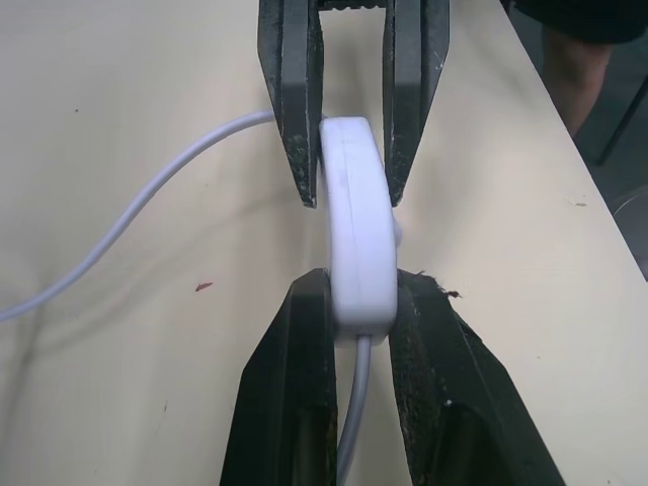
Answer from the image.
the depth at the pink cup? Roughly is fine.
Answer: I can't spot any pink cup.
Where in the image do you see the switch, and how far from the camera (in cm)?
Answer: (356, 232), 8 centimetres
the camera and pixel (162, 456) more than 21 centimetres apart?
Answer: no
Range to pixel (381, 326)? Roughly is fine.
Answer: From the lens, pixel (381, 326) is about 8 centimetres away.
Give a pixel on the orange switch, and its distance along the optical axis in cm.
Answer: I can't find the orange switch in this picture.
